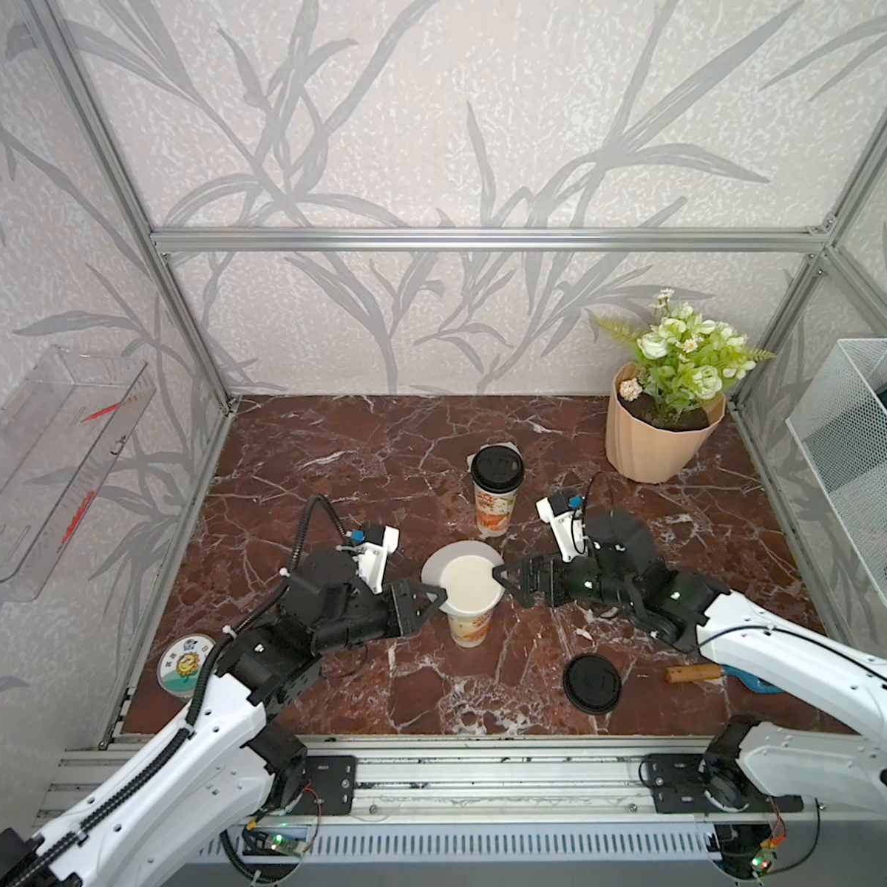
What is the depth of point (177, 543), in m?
1.053
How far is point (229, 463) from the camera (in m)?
1.118
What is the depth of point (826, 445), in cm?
90.6
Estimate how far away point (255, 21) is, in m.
0.738
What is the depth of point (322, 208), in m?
0.939
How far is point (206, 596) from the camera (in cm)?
93.8
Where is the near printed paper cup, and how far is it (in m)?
(495, 509), 0.919 m
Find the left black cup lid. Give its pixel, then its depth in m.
(494, 469), 0.881 m
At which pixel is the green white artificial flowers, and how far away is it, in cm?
(684, 359), 85.5 cm
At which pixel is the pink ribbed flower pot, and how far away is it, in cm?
(644, 443), 97.2 cm
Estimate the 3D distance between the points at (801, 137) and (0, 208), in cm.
113.6
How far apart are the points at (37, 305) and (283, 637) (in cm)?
56.8
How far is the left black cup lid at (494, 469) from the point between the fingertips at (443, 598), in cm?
23.3
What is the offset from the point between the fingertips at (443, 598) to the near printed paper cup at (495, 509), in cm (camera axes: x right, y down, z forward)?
8.4, -10.0, 17.5
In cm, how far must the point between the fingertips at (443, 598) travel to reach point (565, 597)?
16.4
